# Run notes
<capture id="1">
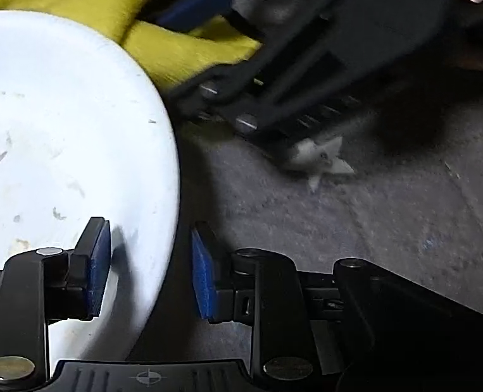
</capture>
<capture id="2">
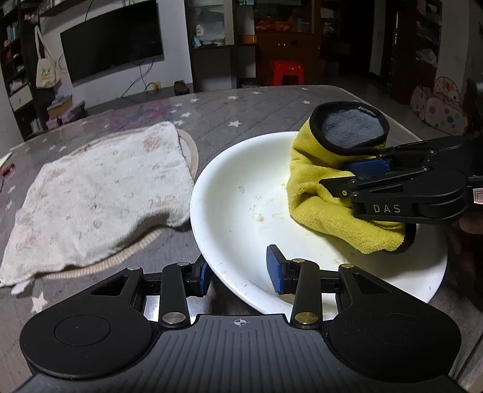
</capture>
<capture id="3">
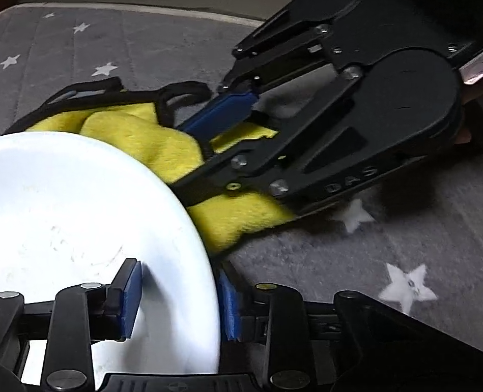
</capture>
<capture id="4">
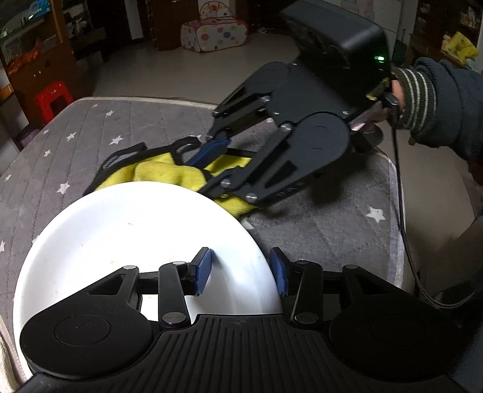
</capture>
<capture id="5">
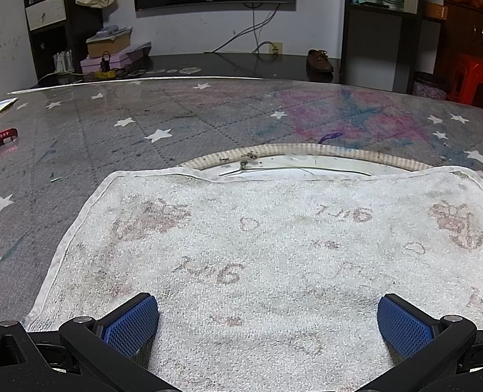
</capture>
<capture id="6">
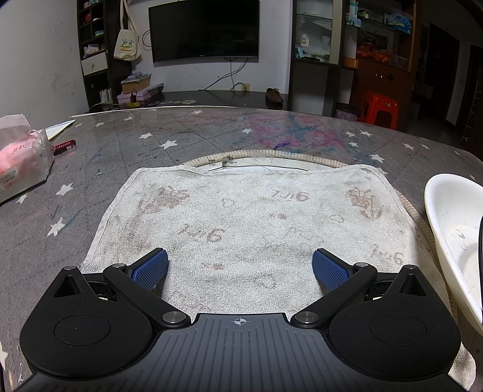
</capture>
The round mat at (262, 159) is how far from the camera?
approximately 0.265 metres
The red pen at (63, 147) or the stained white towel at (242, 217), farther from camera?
the red pen
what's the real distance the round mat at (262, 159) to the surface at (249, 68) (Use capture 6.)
approximately 1.978 metres
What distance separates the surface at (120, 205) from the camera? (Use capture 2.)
approximately 0.240 metres
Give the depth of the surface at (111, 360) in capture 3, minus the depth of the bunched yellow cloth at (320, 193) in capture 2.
-0.065 metres
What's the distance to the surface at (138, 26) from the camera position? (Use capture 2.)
approximately 1.530 metres
